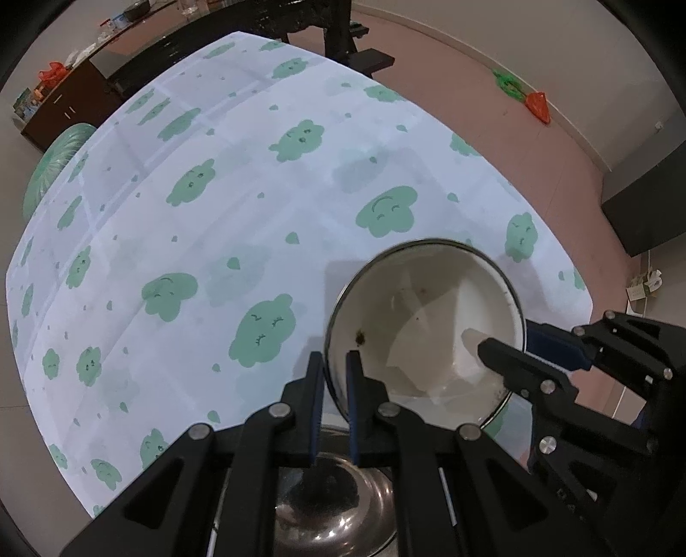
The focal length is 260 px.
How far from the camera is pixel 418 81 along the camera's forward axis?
4.216 feet

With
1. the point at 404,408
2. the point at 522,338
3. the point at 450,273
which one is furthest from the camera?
the point at 450,273

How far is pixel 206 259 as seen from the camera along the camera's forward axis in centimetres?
22.2

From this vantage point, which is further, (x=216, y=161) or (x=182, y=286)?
(x=216, y=161)

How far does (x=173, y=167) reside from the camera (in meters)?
0.241

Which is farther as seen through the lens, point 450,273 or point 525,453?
point 525,453

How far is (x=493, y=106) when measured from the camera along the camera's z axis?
4.165 feet

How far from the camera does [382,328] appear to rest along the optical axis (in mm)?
157

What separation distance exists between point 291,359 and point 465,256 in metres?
0.153

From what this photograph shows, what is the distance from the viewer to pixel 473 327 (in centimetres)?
14.7

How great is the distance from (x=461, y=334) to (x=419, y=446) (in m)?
0.108

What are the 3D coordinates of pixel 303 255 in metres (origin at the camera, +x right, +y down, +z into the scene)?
(-0.028, -0.033, 0.223)

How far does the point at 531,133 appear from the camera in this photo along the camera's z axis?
1.227m

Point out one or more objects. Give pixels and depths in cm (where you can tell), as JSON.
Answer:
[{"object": "shiny steel bowl", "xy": [338, 505]}, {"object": "cloud-print tablecloth", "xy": [240, 214], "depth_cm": 23.0}, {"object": "white enamel bowl", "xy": [428, 330], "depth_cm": 15.7}]

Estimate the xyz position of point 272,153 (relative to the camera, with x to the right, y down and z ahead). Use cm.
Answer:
(-6.7, -14.7, 24.2)

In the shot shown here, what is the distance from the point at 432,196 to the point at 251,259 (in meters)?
0.184

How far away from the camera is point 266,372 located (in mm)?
206

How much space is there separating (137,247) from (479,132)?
1.748 meters
